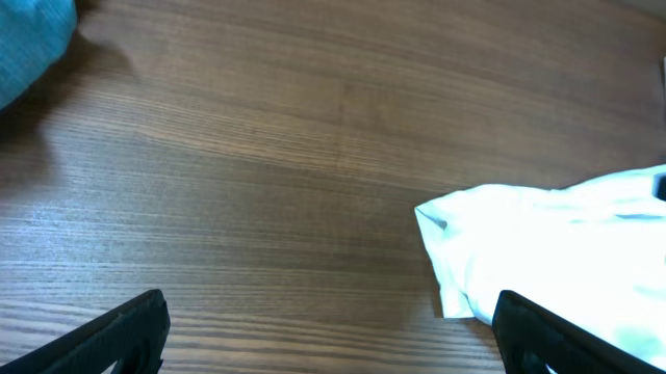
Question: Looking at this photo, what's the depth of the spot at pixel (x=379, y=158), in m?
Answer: 0.309

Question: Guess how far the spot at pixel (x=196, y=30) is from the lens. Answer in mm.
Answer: 305

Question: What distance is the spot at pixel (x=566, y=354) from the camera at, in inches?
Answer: 2.6

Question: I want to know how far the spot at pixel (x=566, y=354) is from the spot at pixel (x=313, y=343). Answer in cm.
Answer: 19.8

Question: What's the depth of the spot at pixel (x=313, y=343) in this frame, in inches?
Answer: 9.4

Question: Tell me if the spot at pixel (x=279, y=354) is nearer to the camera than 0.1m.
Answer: Nope

